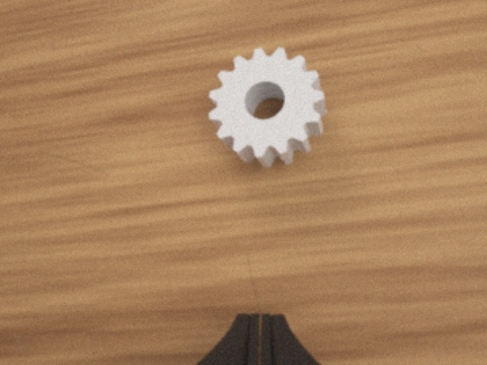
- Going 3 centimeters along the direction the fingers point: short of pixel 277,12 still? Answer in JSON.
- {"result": true}
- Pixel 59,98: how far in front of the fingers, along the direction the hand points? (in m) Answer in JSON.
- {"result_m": 0.052}
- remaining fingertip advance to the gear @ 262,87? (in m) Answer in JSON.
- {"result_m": 0.028}
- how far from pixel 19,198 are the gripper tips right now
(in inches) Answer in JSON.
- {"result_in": 3.8}
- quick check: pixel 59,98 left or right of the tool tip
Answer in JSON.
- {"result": "left"}
